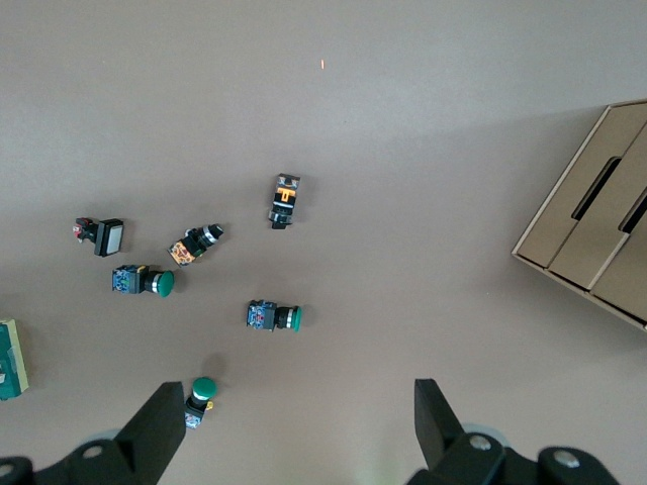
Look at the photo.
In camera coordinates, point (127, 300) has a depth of fifty-nine centimetres.
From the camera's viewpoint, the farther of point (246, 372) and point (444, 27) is point (246, 372).
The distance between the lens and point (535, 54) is fifty-two centimetres.
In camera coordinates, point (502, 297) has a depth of sixty centimetres.
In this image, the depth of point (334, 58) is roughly fifty-two centimetres.
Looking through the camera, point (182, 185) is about fifty-five centimetres away.
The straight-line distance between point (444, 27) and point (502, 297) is forty centimetres.
